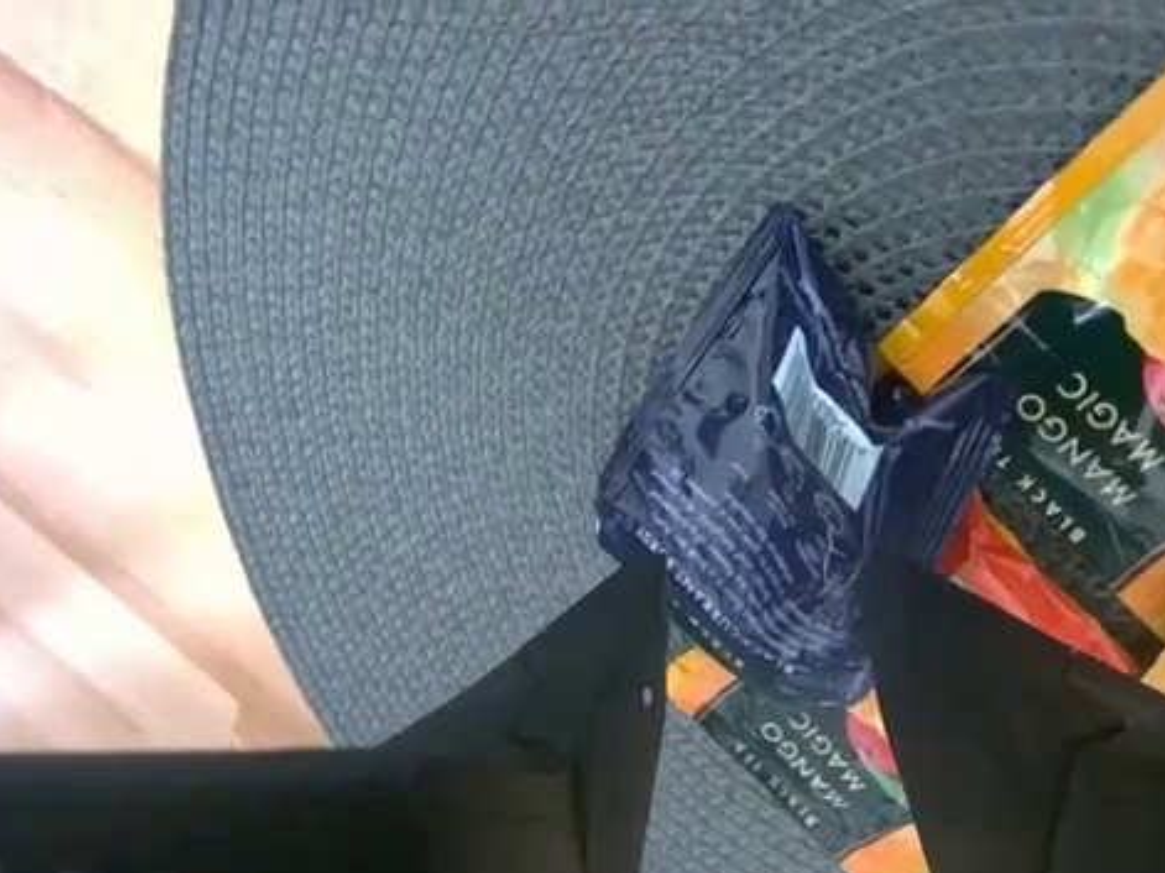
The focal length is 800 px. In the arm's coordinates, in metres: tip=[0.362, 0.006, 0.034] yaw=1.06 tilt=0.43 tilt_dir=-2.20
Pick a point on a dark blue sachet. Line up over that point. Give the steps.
Dark blue sachet: pixel (768, 471)
Going straight down, the gripper lands at: (812, 540)
Offset right in the picture ≈ -0.010 m
Offset up in the picture ≈ 0.007 m
Picture right, in the arm's axes = (cos(yaw), sin(yaw)) = (cos(1.06), sin(1.06)) = (0.489, 0.872)
Picture up, in the arm's axes = (-sin(yaw), cos(yaw)) = (-0.872, 0.489)
Move = offset right · picture right + offset up · picture up = -0.010 · (0.489, 0.872) + 0.007 · (-0.872, 0.489) = (-0.011, -0.005) m
Target = tip + move = (0.362, 0.006) + (-0.011, -0.005) = (0.351, 0.001) m
Distance to move = √((-0.011)² + (-0.005)²) = 0.012 m
Lined up already (within 0.02 m)? 0.012 < 0.02, so yes
